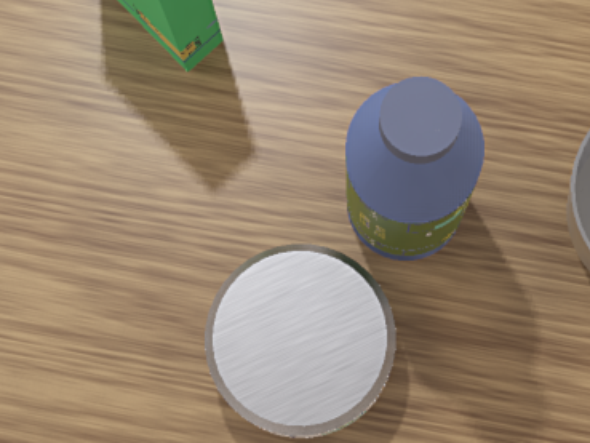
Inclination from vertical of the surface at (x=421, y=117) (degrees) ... 90
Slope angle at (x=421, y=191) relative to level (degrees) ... 65
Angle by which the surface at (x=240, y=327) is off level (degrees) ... 0
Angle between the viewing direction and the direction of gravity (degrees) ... 11
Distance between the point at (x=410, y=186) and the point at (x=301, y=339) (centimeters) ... 11.6
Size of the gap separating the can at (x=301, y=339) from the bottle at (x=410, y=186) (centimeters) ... 1.2
